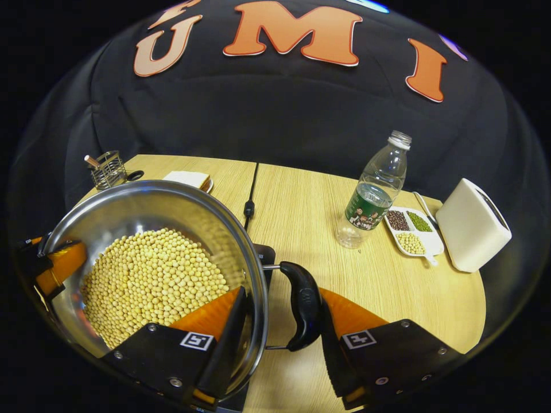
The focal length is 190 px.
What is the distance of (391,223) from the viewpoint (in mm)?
348

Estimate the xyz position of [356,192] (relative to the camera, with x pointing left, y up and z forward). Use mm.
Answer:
(-124, 25, 264)

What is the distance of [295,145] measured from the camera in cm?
51.4

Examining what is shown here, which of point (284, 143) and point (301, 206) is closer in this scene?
point (301, 206)

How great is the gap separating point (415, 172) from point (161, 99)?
883 mm

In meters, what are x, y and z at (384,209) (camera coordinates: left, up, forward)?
(-0.158, -0.004, 0.233)

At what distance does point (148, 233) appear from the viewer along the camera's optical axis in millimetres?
195

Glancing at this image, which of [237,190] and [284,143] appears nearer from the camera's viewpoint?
[237,190]

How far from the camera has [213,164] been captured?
47.8 cm

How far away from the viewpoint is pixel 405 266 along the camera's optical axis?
268 mm

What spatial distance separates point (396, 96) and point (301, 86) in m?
0.284

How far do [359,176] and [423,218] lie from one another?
0.266 m

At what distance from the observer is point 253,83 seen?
1.242 ft

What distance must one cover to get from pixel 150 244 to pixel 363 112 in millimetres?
584

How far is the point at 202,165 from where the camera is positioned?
0.469 m

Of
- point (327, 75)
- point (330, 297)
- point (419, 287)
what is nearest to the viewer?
point (330, 297)

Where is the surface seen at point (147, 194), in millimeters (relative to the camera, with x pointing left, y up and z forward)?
(152, 17, 179)

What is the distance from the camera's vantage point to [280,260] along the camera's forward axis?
0.854 ft

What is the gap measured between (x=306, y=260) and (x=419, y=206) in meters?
0.450

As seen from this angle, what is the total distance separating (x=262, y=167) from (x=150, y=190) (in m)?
0.358

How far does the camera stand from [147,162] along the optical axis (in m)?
0.462

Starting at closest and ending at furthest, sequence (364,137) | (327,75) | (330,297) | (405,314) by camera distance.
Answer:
(330,297)
(405,314)
(327,75)
(364,137)

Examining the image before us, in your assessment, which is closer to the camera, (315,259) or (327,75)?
(315,259)
